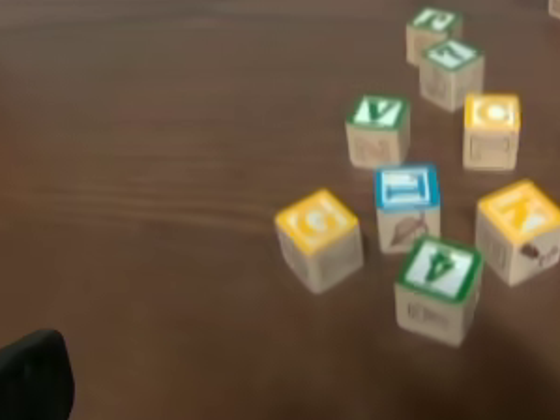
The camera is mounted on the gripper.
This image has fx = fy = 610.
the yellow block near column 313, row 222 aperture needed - 0.028 meters
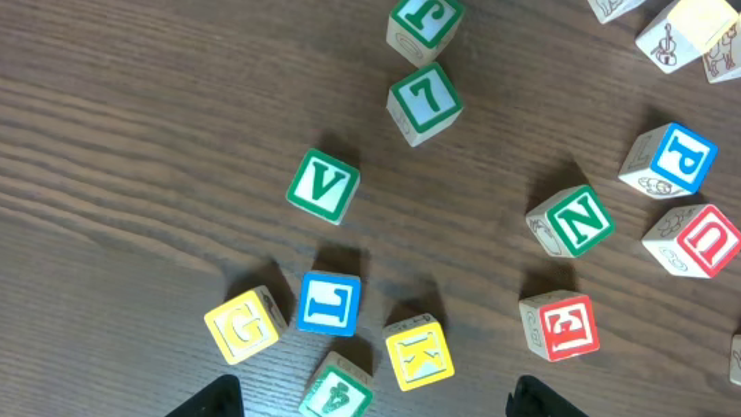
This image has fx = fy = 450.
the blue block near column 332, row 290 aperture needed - 0.030 meters
